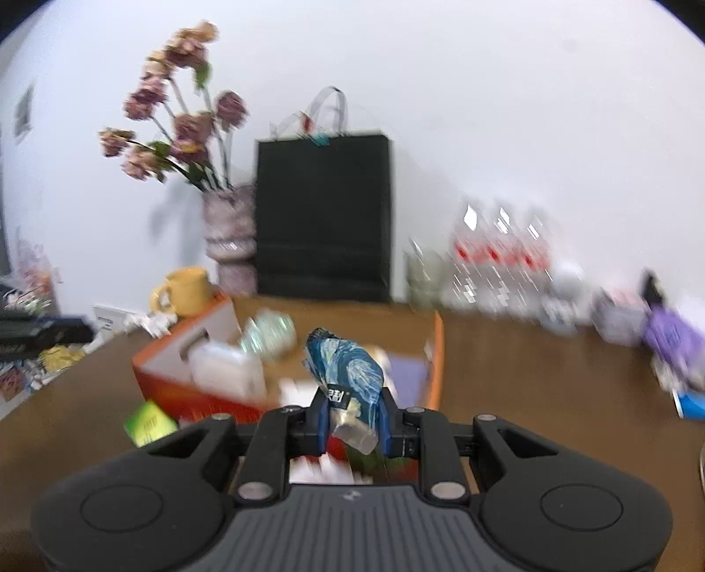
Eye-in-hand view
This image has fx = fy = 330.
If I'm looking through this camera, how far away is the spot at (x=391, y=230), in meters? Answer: ~0.565m.
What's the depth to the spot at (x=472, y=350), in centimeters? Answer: ~48.3cm.
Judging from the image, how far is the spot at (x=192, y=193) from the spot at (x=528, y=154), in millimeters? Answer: ~773mm.
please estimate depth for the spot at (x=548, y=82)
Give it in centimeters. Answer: ~41.1cm.
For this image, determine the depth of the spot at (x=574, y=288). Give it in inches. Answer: ~19.5in.
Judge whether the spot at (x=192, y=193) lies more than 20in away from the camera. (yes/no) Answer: Yes.
